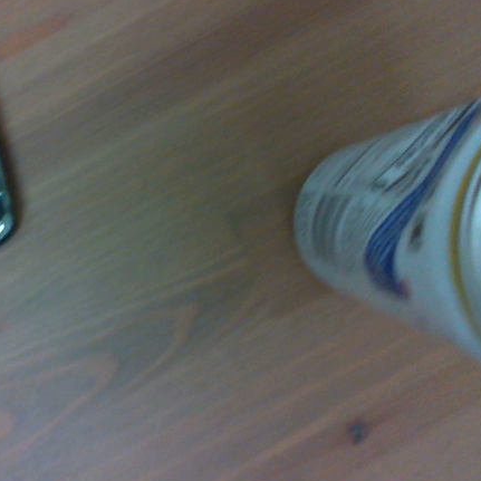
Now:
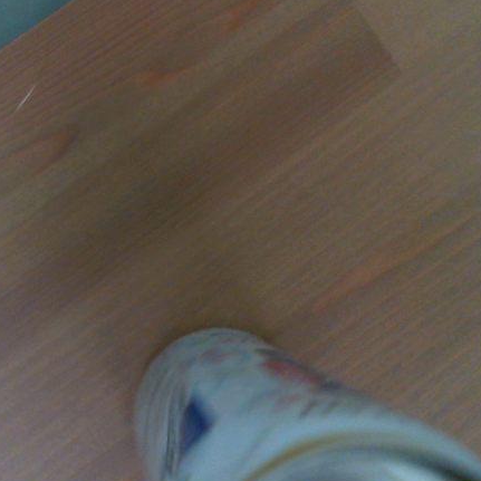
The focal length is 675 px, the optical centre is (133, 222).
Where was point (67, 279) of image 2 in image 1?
[238, 43]
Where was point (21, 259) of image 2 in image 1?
[200, 20]
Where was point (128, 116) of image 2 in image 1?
out of view
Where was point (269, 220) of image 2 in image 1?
[434, 11]
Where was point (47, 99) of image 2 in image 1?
out of view
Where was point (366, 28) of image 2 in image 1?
out of view
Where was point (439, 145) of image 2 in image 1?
out of view
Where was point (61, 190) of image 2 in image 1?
out of view
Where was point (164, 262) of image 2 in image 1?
[330, 38]
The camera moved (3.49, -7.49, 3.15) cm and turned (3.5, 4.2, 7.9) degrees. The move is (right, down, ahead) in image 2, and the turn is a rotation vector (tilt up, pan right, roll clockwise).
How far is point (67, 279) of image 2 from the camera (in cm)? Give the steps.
Match in image 1: (238, 43)
Lens distortion: small
Corrected for the turn = (238, 43) rotated by (-3.5, -4.2, -7.9) degrees = (165, 78)
Shift in y = 78 - 279 = -201 px
Pixels from centre = 78 - 222 = -144 px
Depth = (focal length · move down - pixels from centre · move ahead) / shift = (675 · (-7.49) - (-144) · 3.15) / (-201) = (-5055.75 - (-453.6)) / (-201) = -4602.15 / (-201) = 22.9 cm
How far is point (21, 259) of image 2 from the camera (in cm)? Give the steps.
Match in image 1: (200, 20)
Lens distortion: small
Corrected for the turn = (200, 20) rotated by (-3.5, -4.2, -7.9) degrees = (125, 61)
Shift in y = 61 - 259 = -198 px
Pixels from centre = 61 - 222 = -161 px
Depth = (focal length · move down - pixels from centre · move ahead) / shift = (675 · (-7.49) - (-161) · 3.15) / (-198) = (-5055.75 - (-507.15)) / (-198) = -4548.6 / (-198) = 23.0 cm
